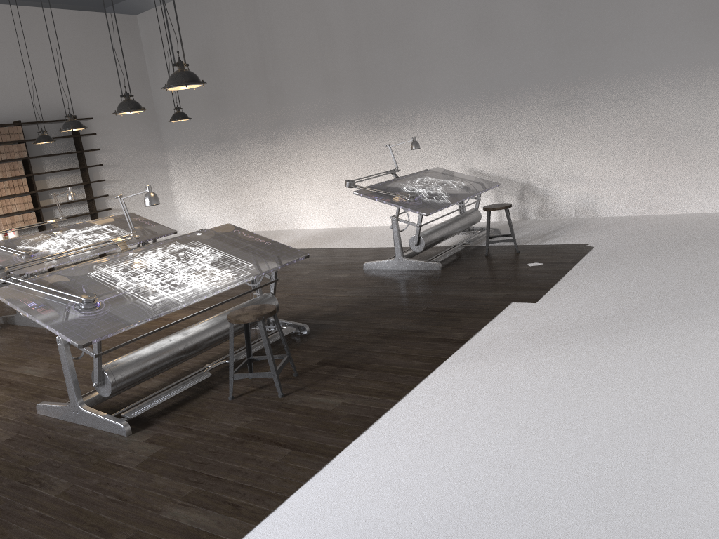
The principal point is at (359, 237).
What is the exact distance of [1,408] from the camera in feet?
14.4

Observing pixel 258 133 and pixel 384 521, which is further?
pixel 258 133

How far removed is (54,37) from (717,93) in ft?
33.2

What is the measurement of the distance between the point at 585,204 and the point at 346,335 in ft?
15.3

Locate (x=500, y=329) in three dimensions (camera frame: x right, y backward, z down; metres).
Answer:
(1.02, -4.49, 0.67)

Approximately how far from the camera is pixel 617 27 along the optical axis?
748 centimetres

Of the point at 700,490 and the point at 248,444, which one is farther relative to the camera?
the point at 248,444

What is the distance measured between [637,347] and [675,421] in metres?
0.95

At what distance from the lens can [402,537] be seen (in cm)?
239

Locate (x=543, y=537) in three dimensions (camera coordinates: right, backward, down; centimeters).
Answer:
(67, -228, 110)

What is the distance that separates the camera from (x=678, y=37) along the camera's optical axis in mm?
7158

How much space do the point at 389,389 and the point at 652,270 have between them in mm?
2940

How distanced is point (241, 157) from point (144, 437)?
822 centimetres

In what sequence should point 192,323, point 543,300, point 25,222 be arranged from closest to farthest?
point 543,300 → point 192,323 → point 25,222

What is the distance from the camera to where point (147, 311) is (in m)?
3.84

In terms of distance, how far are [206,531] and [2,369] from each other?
11.8ft

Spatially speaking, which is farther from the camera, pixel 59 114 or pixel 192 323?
pixel 59 114

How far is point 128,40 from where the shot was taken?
1186cm

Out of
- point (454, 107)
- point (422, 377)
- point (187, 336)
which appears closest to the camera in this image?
point (422, 377)

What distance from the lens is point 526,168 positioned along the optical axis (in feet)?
27.8

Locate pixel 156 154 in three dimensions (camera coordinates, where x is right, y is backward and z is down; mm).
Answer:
(-4025, -12312, -1630)

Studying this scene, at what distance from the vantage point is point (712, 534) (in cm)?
217

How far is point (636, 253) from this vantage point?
602 centimetres
